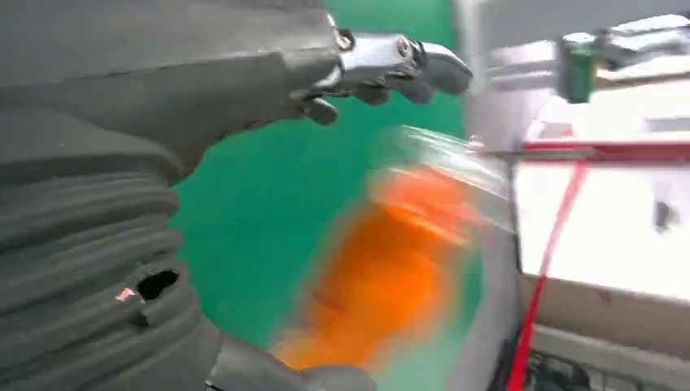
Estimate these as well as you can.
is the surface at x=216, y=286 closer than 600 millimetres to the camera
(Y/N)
Y

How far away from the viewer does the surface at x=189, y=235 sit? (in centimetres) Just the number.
31.4

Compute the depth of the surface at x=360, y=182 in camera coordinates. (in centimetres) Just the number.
50.4

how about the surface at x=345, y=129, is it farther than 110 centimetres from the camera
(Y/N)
N

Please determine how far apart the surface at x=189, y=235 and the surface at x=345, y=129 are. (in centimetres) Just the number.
25.2

